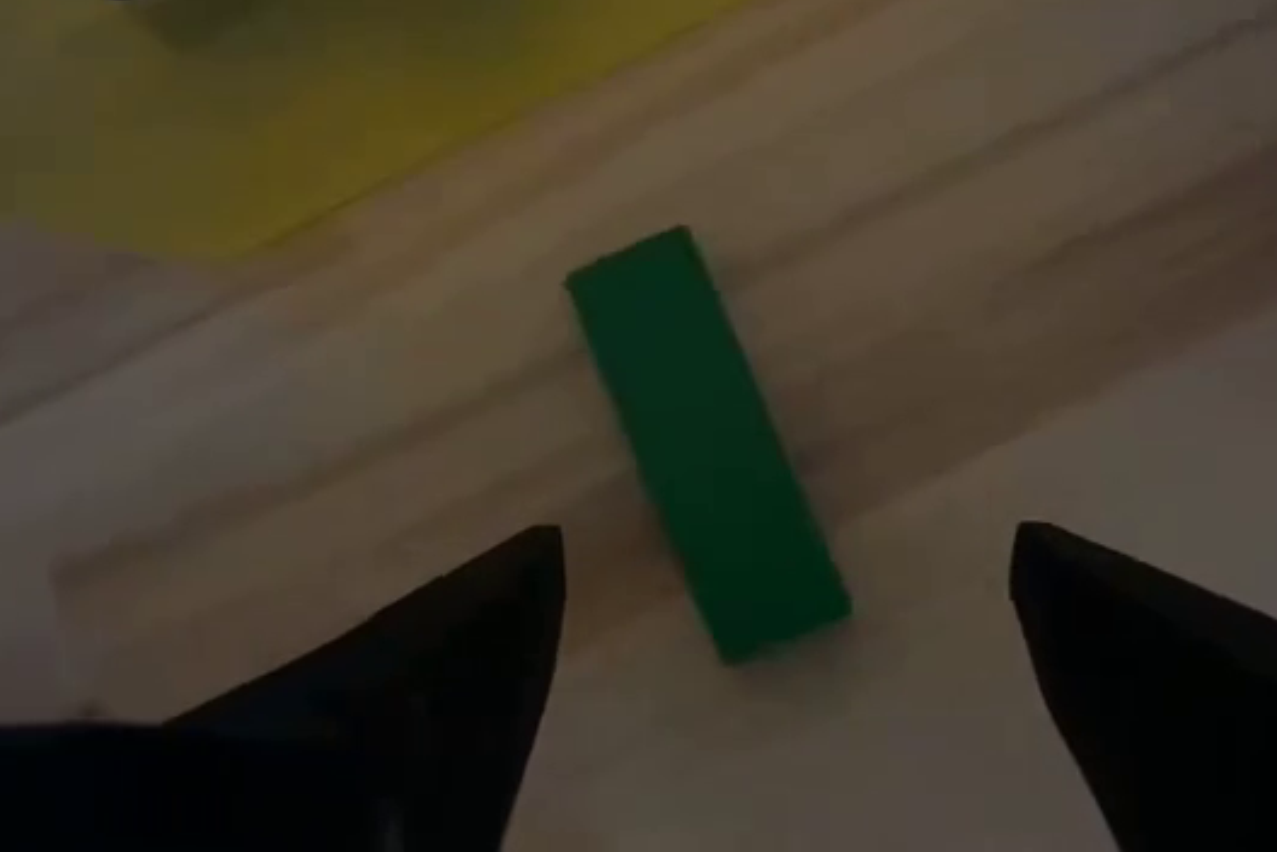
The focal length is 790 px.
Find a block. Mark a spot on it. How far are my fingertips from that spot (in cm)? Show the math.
Where the fingertips would meet: at (791, 560), depth ≈ 11.0 cm
Block: at (707, 441), depth ≈ 14.4 cm
Forward = object depth − fingertip depth = 14.4 − 11.0 = 3.4 cm
Right of the fingertips ≈ -1.2 cm
Down from the fingertips ≈ -1.6 cm
Distance = √(forward² + right² + down²) = √(3.4² + (-1.2)² + (-1.6)²) = 3.9 cm
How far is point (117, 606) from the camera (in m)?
0.16
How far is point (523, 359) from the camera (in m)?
0.16
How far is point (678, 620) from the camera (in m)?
0.15
